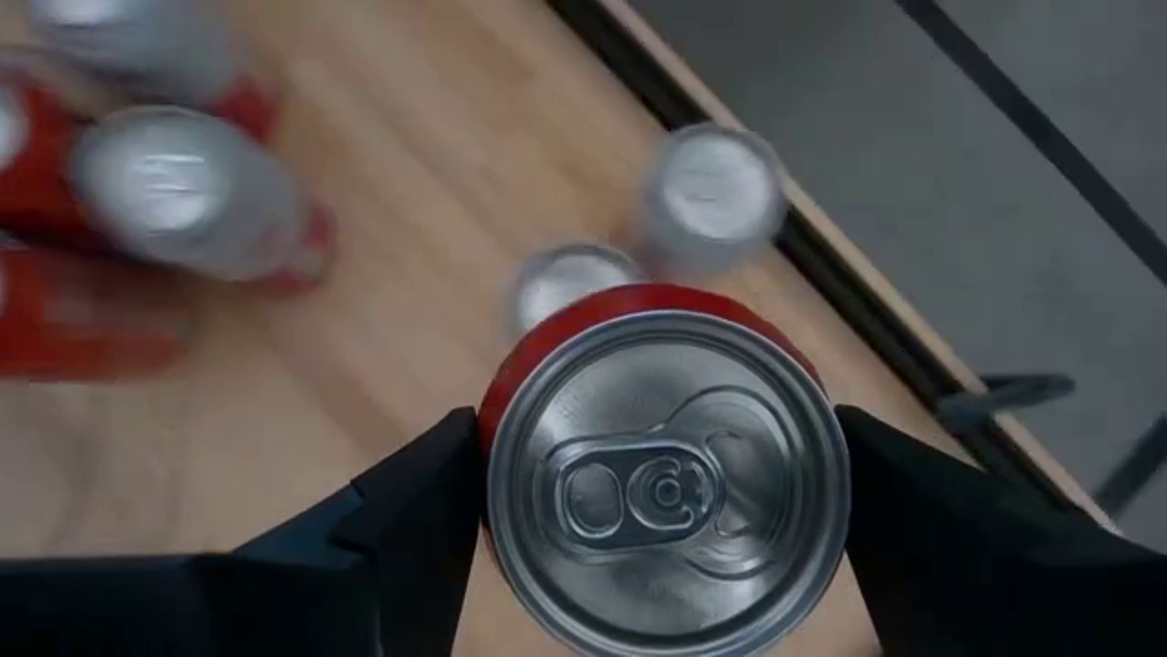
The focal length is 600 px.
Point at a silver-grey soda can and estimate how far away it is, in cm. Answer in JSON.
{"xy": [715, 199], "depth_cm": 25.5}
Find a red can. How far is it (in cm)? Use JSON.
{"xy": [95, 312], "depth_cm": 26.7}
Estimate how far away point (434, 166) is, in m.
0.373
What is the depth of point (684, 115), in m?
0.377
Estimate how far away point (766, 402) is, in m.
0.086
